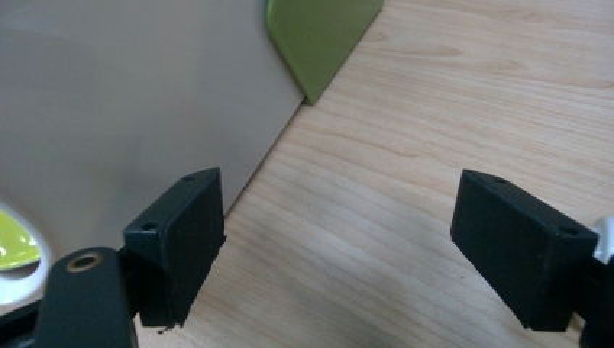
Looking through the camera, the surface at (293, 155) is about 16.6 cm away.
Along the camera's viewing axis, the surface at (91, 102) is 7.1 cm out.
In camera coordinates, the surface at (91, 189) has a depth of 7.8 cm.
